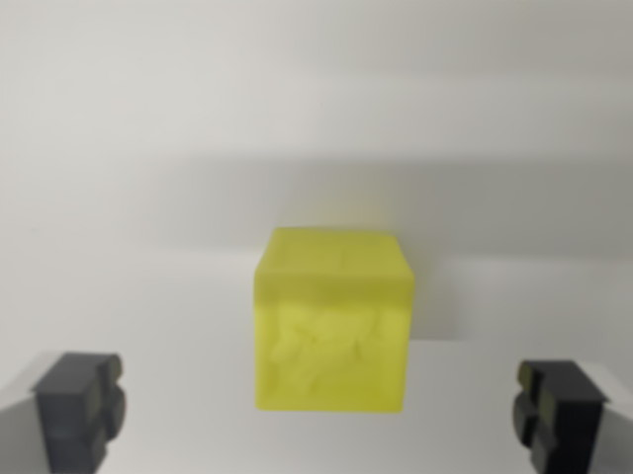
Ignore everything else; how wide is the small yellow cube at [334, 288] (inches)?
2.1 inches

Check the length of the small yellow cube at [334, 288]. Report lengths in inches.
2.9 inches

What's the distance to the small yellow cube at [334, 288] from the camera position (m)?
0.170 metres

